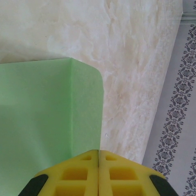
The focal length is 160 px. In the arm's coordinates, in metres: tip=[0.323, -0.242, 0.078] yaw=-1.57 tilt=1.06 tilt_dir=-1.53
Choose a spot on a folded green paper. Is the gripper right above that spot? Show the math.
Folded green paper: pixel (23, 119)
Where the gripper would land: (29, 128)
Offset right in the image ≈ -0.004 m
Offset up in the image ≈ 0.010 m
Image right, in the arm's axes = (cos(yaw), sin(yaw)) = (cos(-1.57), sin(-1.57)) = (0.001, -1.000)
Image up, in the arm's axes = (-sin(yaw), cos(yaw)) = (1.000, 0.001)
Move = offset right × image right + offset up × image up = -0.004 × (0.001, -1.000) + 0.010 × (1.000, 0.001) = (0.010, 0.004) m
Goal = tip + move = (0.323, -0.242) + (0.010, 0.004) = (0.333, -0.238) m
Length of the move = √(0.010² + 0.004²) = 0.011 m
Lined up (within 0.02 m)? 0.011 < 0.02, so yes
